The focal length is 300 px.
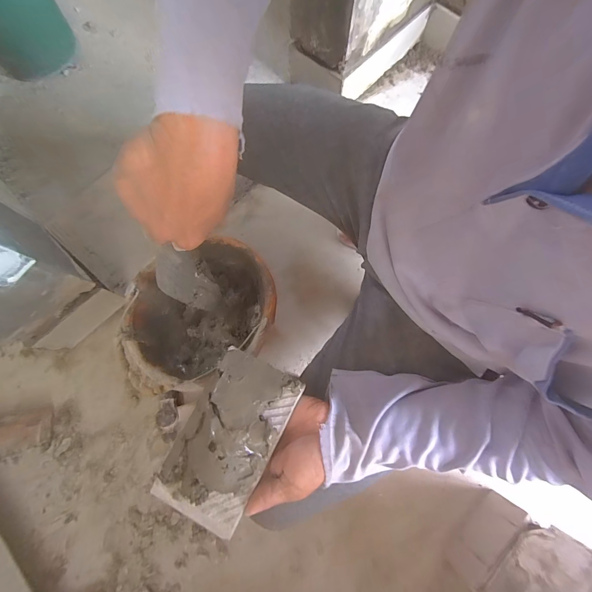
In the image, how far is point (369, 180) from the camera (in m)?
0.406

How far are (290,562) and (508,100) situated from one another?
2.364 ft

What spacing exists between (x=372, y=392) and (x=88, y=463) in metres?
0.598

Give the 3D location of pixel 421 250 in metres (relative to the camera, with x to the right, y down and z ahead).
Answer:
(0.123, -0.045, 0.290)

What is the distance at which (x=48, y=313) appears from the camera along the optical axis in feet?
1.693

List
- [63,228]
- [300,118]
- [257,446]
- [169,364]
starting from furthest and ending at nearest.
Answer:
[63,228] > [169,364] > [300,118] > [257,446]

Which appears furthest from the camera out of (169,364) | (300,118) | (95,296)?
(95,296)

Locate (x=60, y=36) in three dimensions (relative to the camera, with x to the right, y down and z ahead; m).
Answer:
(-0.614, -0.675, 0.772)

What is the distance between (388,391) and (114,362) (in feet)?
1.879

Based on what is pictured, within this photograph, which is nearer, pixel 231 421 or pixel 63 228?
pixel 231 421

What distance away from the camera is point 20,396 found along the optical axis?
61.2cm

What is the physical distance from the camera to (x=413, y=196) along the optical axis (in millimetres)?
276

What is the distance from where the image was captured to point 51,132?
0.756 meters

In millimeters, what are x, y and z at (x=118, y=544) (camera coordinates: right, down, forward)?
(-329, 463, 551)

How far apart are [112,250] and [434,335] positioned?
28.08 inches

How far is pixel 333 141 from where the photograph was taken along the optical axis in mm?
428

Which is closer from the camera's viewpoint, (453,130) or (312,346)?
(453,130)

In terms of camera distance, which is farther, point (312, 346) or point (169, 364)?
point (312, 346)

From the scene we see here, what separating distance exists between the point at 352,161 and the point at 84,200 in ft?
2.159

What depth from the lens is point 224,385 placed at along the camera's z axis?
302 millimetres

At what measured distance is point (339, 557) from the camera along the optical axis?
54.0 cm

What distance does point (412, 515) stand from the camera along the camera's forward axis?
0.565 m

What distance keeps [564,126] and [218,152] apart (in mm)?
203
